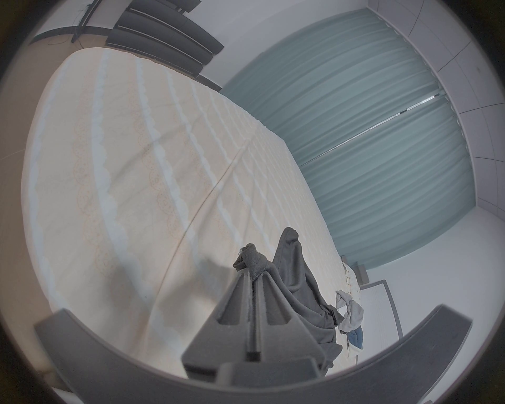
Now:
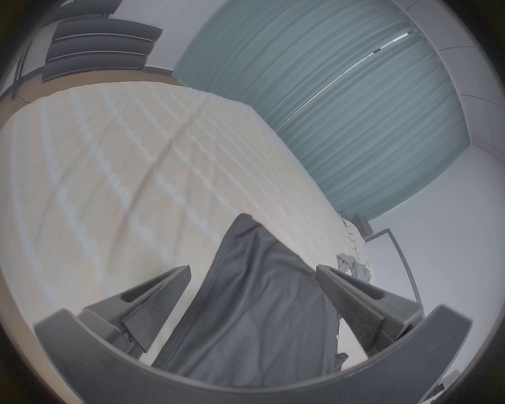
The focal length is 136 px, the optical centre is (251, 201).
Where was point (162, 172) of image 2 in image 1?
[237, 173]
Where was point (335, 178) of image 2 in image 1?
[343, 223]
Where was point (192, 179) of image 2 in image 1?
[254, 188]
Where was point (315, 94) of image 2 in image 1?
[340, 142]
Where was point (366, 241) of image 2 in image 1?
[361, 288]
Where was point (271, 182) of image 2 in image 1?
[297, 210]
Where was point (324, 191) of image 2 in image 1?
[330, 233]
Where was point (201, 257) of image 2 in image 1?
[258, 249]
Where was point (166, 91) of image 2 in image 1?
[232, 108]
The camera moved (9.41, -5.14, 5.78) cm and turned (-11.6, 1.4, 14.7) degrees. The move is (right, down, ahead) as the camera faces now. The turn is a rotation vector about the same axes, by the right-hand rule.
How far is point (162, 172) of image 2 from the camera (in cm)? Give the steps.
In image 1: (237, 173)
Lens distortion: too large to triangulate
Depth by eye ≈ 20.4 cm
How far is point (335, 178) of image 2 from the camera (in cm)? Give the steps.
In image 1: (343, 223)
Lens distortion: too large to triangulate
Depth by eye ≈ 140.8 cm
